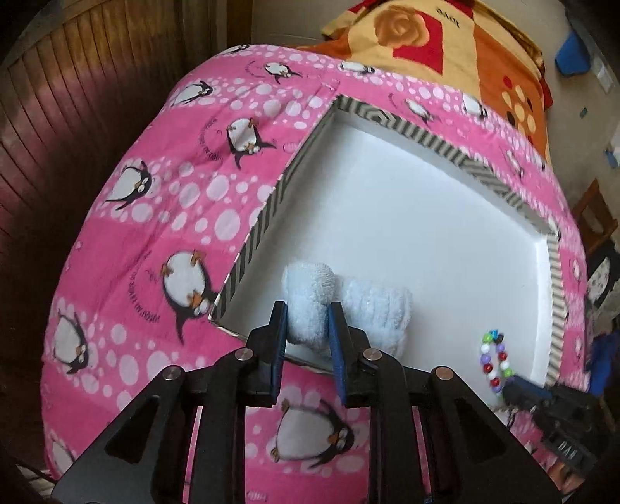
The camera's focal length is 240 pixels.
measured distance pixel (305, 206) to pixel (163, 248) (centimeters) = 11
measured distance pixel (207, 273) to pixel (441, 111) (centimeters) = 35
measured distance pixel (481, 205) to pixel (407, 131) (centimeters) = 12
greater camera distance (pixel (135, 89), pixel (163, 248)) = pixel (135, 89)
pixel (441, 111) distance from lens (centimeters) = 25
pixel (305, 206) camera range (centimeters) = 18
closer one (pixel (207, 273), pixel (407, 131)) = pixel (207, 273)
